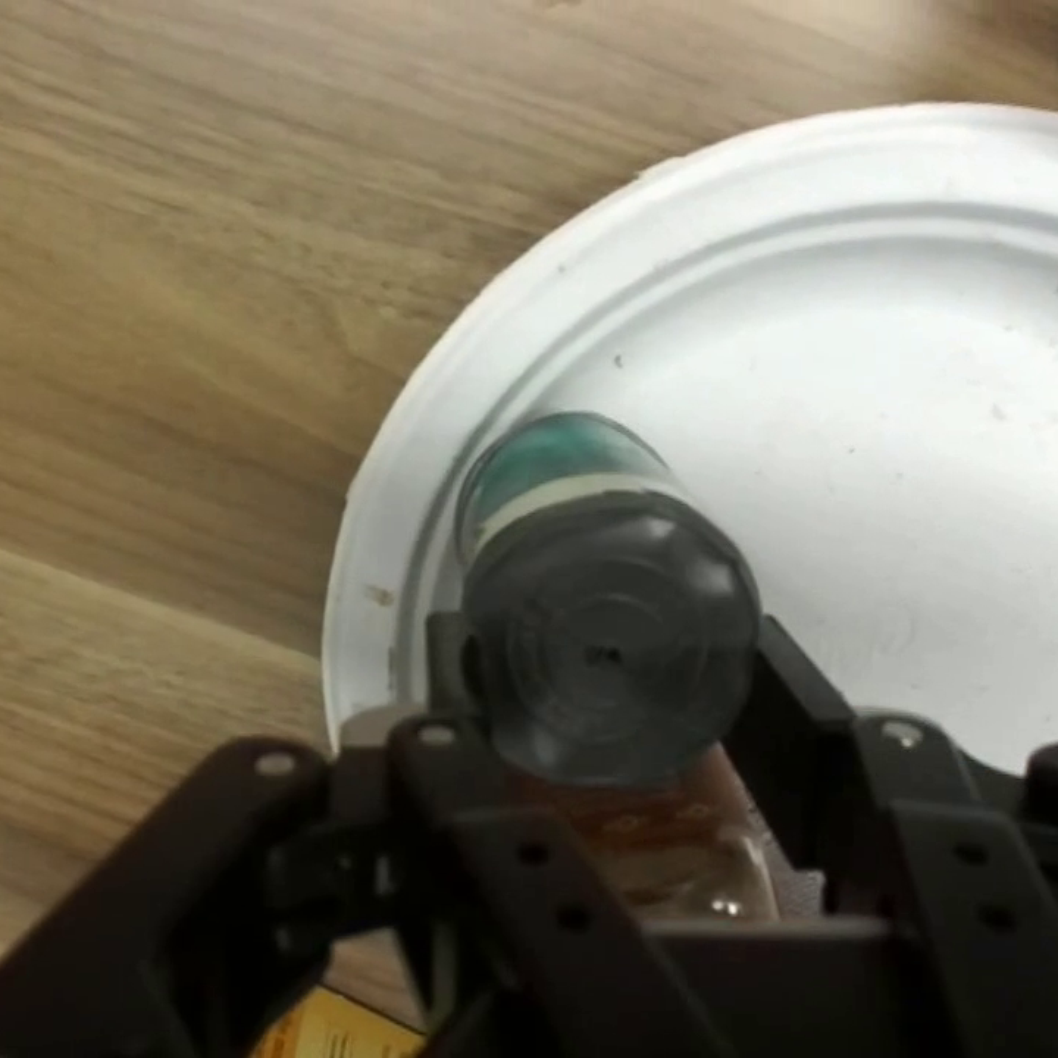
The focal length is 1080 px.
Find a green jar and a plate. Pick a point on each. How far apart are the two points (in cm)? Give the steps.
Green jar: at (603, 604), depth ≈ 14.9 cm
Plate: at (1023, 443), depth ≈ 21.7 cm
Offset in the image plane ≈ 10.0 cm
Depth offset = 21.7 - 14.9 = 6.8 cm
Total distance = √(offset in the image plane² + depth offset²) = √(10.0² + 6.8²) = 12.1 cm
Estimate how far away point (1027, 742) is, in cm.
23.9
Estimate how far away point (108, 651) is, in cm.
24.5
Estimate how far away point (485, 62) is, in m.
0.201
